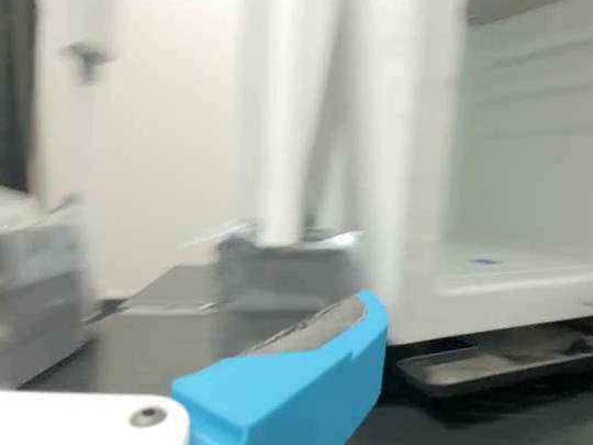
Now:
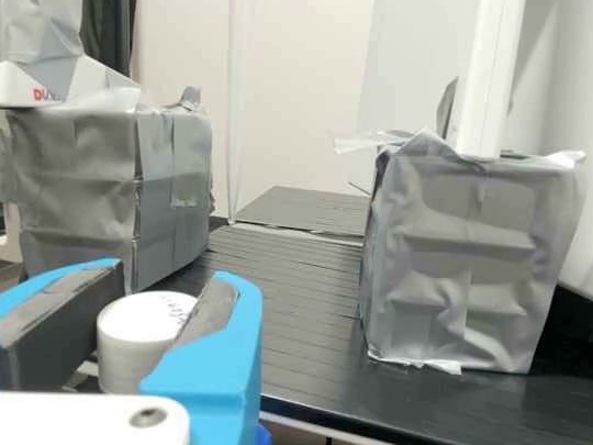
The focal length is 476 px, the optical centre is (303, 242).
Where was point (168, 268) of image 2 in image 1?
[46, 363]
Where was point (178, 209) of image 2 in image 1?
[51, 307]
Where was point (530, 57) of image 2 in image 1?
[333, 156]
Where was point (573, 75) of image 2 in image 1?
[357, 171]
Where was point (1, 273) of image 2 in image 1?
out of view
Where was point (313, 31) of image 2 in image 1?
[208, 117]
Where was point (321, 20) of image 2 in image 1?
[213, 107]
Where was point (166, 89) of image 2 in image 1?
[70, 178]
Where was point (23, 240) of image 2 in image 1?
out of view
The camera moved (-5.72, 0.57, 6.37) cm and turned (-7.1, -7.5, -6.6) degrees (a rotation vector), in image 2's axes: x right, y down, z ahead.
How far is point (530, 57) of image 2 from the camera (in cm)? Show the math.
In image 1: (333, 156)
Lens distortion: small
With the camera's turn undone = (333, 156) rotated by (7.1, 7.5, 6.6) degrees = (412, 99)
Shift in x = 412 - 530 = -118 px
Pixels from centre = 412 - 303 = 109 px
Depth = (focal length · move right - pixels from centre · move ahead) / shift = (476 · (-5.72) - 109 · 6.37) / (-118) = (-2722.72 - 694.33) / (-118) = -3417.05 / (-118) = 29.0 cm
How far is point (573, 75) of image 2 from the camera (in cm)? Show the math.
In image 1: (357, 171)
Lens distortion: small
With the camera's turn undone = (357, 171) rotated by (7.1, 7.5, 6.6) degrees = (436, 117)
Shift in x = 436 - 573 = -137 px
Pixels from centre = 436 - 303 = 133 px
Depth = (focal length · move right - pixels from centre · move ahead) / shift = (476 · (-5.72) - 133 · 6.37) / (-137) = (-2722.72 - 847.21) / (-137) = -3569.93 / (-137) = 26.1 cm
